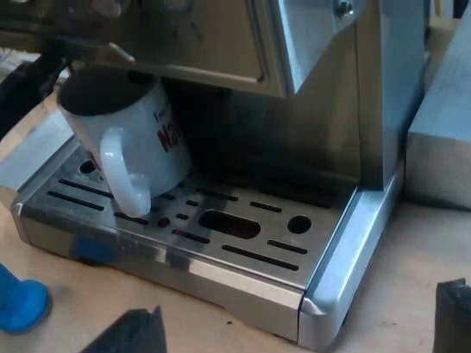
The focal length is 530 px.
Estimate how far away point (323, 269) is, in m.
0.396
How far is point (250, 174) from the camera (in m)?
0.468
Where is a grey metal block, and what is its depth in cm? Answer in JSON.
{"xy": [470, 112], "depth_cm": 44.2}
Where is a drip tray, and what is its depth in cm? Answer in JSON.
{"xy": [250, 259], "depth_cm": 40.9}
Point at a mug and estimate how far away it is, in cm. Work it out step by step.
Position in the image: (129, 142)
Edges: (90, 155), (170, 107)
Size in the image = √((170 − 90)² + (155 − 107)²) = 93 px
Actual size ≈ 7.5 cm
Depth = focal length × actual size ÷ size in the image = 530 × 7.5 ÷ 93 = 42.7 cm
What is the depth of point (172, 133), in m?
0.443
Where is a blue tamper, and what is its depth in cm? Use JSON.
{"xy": [17, 302], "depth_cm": 45.5}
